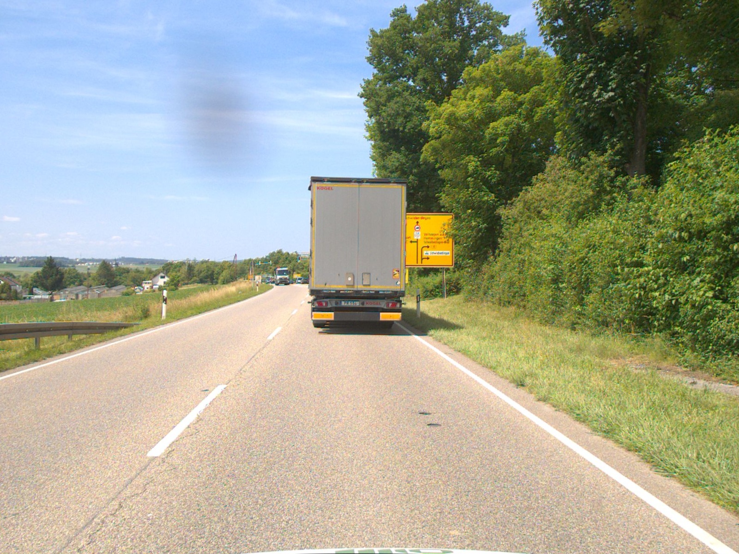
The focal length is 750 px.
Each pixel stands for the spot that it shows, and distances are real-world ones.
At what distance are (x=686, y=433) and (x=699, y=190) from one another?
7.47 m

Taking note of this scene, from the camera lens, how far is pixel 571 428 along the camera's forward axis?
25.9 feet

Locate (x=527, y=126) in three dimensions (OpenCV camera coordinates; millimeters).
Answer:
(7158, -6504, 33959)

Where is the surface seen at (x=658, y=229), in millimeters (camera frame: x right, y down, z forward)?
(5681, -891, 14749)

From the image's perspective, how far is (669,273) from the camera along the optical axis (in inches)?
542

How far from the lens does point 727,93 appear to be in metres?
25.9

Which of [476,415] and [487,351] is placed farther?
[487,351]

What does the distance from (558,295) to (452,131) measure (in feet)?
52.3

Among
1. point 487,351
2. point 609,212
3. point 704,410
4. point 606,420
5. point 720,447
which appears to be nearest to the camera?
point 720,447

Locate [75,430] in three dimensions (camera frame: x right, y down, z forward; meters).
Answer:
(-3.01, 1.50, 7.60)

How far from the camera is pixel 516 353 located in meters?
14.0

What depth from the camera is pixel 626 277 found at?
1596 centimetres

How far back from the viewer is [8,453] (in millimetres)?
6543

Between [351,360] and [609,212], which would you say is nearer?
[351,360]

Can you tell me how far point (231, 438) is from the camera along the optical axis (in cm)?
700

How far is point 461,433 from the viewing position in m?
7.40

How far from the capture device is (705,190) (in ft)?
44.0

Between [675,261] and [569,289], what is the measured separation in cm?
572

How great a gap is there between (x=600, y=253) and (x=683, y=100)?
1451 centimetres

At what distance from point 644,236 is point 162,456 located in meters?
10.8

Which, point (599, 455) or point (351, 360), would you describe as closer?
point (599, 455)

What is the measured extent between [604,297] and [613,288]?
0.40 metres

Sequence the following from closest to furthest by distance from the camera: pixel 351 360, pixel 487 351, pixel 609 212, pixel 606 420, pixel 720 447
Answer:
1. pixel 720 447
2. pixel 606 420
3. pixel 351 360
4. pixel 487 351
5. pixel 609 212
